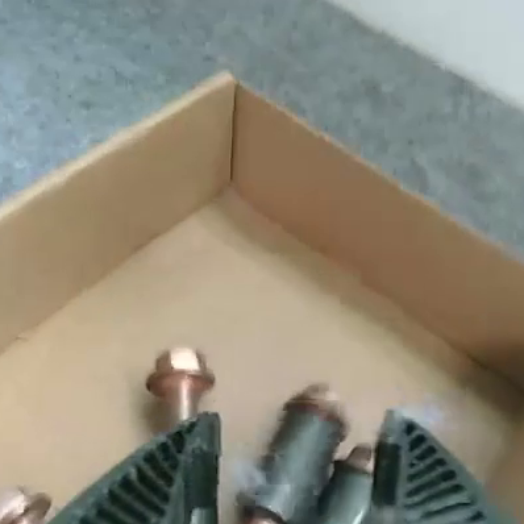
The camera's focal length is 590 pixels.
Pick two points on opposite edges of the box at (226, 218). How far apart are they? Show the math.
True size ≈ 12.7 cm
Opposite edges: (219, 75), (241, 475)
Size in pixels = √((241 - 219)² + (475 - 75)²) = 401 px
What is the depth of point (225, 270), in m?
0.217
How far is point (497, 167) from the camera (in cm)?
27.0
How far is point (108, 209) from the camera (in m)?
0.185
